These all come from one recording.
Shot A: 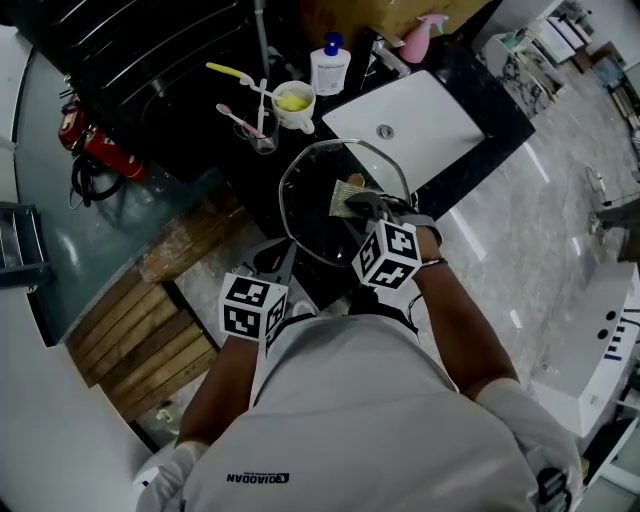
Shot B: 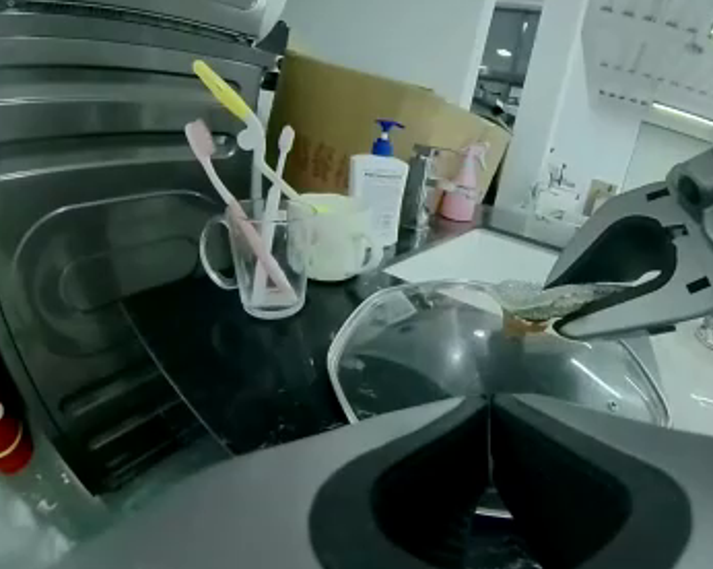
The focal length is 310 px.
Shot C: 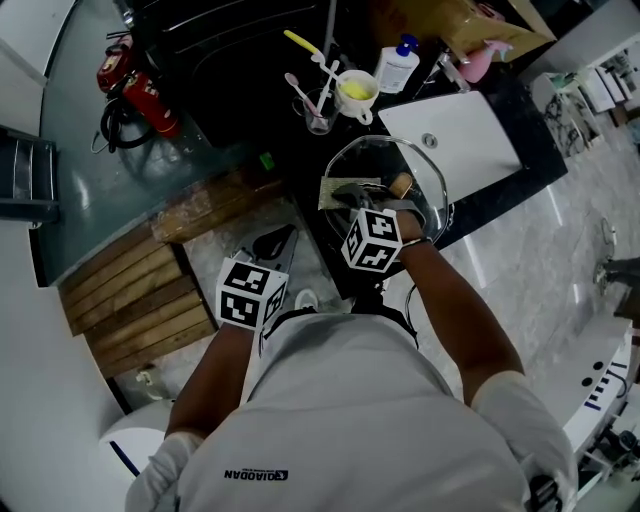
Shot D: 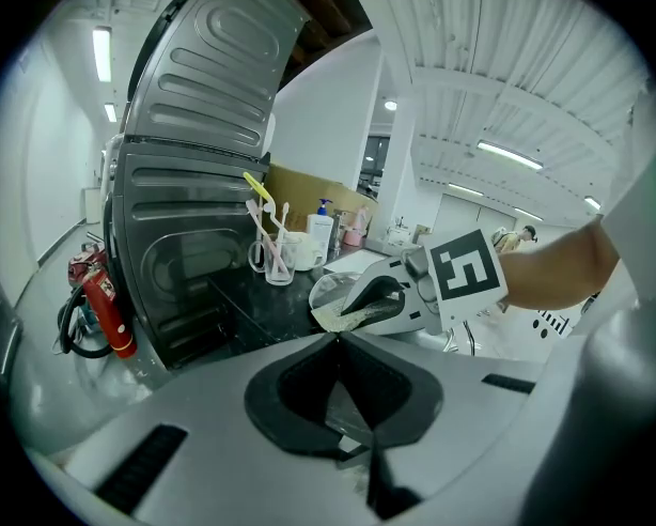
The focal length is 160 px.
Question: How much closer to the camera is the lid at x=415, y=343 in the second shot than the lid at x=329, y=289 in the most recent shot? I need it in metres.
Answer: 0.075 metres

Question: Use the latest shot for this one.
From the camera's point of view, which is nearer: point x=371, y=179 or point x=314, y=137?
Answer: Point x=314, y=137

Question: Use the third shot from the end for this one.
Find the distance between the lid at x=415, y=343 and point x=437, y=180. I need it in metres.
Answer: About 0.404 metres

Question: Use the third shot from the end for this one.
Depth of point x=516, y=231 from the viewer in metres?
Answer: About 0.729 metres

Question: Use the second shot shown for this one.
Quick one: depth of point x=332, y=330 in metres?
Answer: About 0.315 metres

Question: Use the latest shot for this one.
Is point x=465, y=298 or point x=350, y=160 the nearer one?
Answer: Point x=465, y=298

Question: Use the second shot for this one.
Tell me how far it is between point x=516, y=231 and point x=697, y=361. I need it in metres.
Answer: About 2.157 metres

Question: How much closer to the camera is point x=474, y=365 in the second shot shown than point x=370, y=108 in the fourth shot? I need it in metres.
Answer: 0.719 metres

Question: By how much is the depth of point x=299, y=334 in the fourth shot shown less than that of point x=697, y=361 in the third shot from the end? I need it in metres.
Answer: 1.087 metres

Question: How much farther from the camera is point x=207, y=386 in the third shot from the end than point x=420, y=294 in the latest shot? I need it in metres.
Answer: 0.079 metres

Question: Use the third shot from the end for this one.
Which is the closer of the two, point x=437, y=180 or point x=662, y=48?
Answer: Point x=437, y=180

